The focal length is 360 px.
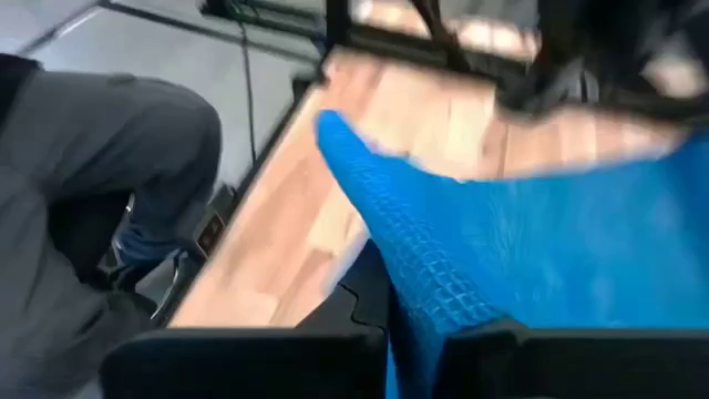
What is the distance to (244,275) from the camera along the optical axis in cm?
40.4

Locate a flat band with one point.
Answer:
(521, 255)

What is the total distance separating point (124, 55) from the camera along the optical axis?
1.84 metres

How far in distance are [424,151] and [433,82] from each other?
0.15 metres

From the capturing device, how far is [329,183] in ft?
1.57

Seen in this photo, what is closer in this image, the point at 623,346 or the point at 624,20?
the point at 623,346

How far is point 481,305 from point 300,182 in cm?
42.7

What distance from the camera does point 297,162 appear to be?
497 millimetres

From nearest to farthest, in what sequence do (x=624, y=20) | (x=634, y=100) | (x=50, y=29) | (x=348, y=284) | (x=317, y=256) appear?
(x=348, y=284)
(x=624, y=20)
(x=317, y=256)
(x=634, y=100)
(x=50, y=29)

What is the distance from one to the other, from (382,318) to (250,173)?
0.45 metres

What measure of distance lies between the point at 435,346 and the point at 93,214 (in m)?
0.77

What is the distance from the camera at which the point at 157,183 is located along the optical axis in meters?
0.69

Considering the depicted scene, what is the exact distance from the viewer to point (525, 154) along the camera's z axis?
520 millimetres

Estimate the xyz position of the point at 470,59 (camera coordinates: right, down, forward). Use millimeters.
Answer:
(198, -232, 599)

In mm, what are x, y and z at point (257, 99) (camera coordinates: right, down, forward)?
(-454, -462, 1691)

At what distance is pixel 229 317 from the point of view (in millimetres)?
378

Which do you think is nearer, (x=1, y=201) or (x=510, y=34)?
(x=1, y=201)

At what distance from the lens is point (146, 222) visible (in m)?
0.72
